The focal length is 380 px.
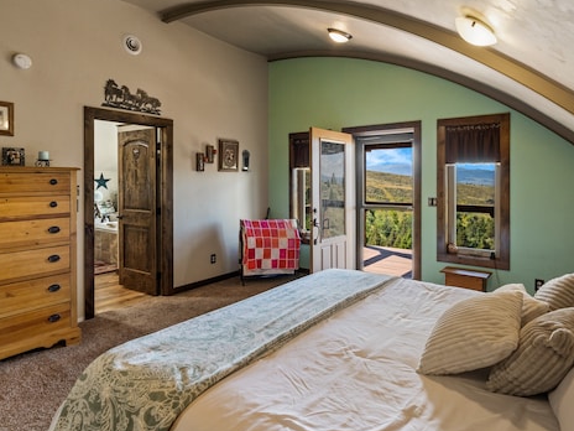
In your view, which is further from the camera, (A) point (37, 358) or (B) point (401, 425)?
(A) point (37, 358)

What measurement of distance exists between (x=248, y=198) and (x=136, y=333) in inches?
95.2

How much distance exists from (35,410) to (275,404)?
6.16 feet

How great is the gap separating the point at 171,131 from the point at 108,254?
299 cm

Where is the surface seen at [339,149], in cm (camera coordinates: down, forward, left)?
(-82, 459, -65)

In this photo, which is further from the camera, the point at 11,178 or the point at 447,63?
the point at 447,63

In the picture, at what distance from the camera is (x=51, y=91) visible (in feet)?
11.1

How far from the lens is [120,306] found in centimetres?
413

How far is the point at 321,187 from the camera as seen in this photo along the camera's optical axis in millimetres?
4298

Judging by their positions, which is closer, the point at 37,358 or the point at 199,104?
the point at 37,358

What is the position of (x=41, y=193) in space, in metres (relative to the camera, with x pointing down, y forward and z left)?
(-0.17, 2.97, 1.85)

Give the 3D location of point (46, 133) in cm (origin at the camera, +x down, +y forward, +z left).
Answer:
(-72, 337, 207)

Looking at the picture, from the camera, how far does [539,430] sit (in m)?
1.01

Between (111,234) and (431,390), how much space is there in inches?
234

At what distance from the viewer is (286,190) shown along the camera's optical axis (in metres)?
5.40

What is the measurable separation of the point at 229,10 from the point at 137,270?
3.10 metres

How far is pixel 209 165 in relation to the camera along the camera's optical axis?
477 cm

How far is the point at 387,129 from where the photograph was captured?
14.7 ft

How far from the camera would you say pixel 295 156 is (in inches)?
208

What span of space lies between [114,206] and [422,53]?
588 centimetres

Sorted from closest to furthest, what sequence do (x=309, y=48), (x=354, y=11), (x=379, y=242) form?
(x=354, y=11)
(x=309, y=48)
(x=379, y=242)

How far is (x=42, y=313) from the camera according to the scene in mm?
3022

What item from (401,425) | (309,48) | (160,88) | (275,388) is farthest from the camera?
(309,48)
